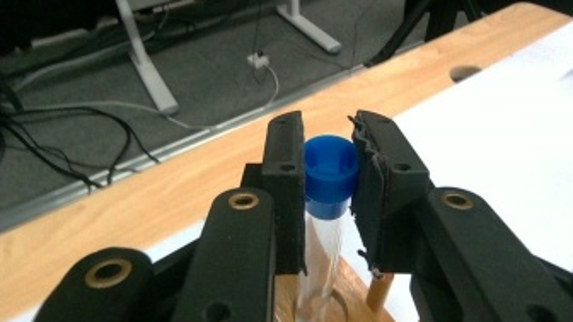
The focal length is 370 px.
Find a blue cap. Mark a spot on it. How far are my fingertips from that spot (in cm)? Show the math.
Where the fingertips would meet: pixel (324, 156), depth ~ 11.4 cm
Blue cap: pixel (329, 152), depth ~ 10.2 cm
Forward = object depth - fingertip depth = 10.2 - 11.4 = -1.2 cm
Right of the fingertips ~ 0.1 cm
Down from the fingertips ~ -0.2 cm
Straight-line distance = sqrt(forward**2 + right**2 + down**2) = sqrt((-1.2)**2 + 0.1**2 + (-0.2)**2) = 1.2 cm
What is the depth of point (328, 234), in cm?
10.4
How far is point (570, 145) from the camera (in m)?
0.331
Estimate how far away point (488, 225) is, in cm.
6.4
